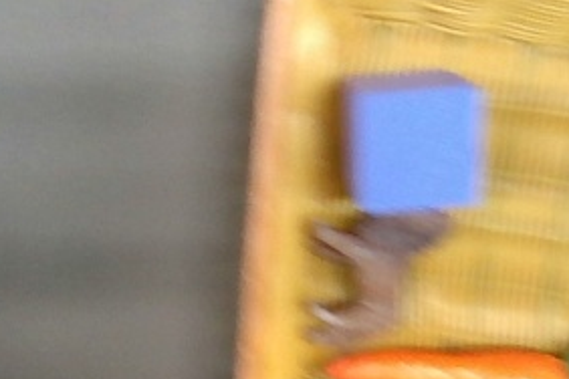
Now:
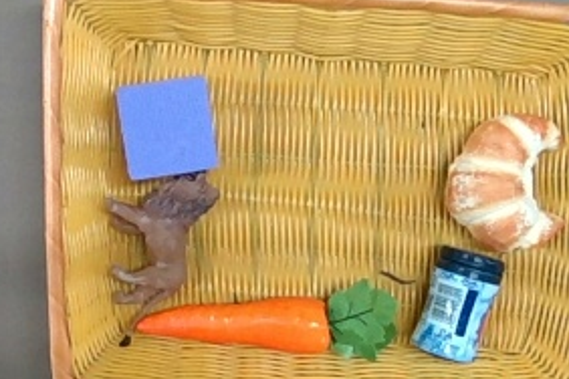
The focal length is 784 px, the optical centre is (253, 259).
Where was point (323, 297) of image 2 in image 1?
[561, 353]
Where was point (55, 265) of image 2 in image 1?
[252, 307]
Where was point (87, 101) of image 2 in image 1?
[300, 96]
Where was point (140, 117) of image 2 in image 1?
[383, 133]
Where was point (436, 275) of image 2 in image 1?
out of view
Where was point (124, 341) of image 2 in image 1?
out of view
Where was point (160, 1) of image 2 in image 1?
out of view
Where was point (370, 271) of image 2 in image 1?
out of view
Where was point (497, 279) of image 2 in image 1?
out of view
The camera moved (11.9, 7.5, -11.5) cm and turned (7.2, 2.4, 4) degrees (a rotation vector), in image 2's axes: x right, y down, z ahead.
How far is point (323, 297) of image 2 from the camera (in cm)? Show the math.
Match in image 1: (561, 353)
Lens distortion: small
With the camera's turn undone = (561, 353) rotated by (-7.2, -2.4, -4) degrees = (539, 432)
Disparity in x = 539 - 323 = 216 px
Pixels from centre = 539 - 253 = 286 px
Depth = (focal length * move right - pixels from centre * move ahead) / disparity = (784 * 11.9 - 286 * (-11.5)) / 216 = (9329.6 - (-3289)) / 216 = 12618.6 / 216 = 58.4 cm
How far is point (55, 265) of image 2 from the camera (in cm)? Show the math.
Match in image 1: (252, 307)
Lens distortion: small
With the camera's turn undone = (252, 307) rotated by (-7.2, -2.4, -4) degrees = (226, 408)
Disparity in x = 226 - 55 = 171 px
Pixels from centre = 226 - 253 = -27 px
Depth = (focal length * move right - pixels from centre * move ahead) / disparity = (784 * 11.9 - (-27) * (-11.5)) / 171 = (9329.6 - 310.5) / 171 = 9019.1 / 171 = 52.7 cm
